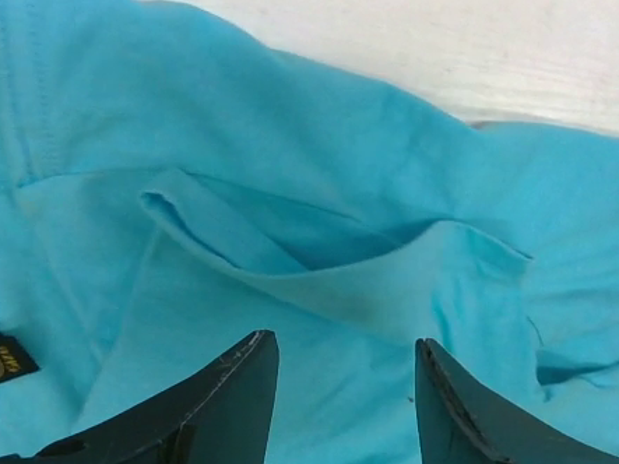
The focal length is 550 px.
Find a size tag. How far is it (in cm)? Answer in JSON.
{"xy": [6, 359], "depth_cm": 17.6}
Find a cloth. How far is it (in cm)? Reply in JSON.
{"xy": [151, 187], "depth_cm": 17.8}
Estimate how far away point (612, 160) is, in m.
0.24
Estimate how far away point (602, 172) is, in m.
0.24
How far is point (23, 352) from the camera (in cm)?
17.9
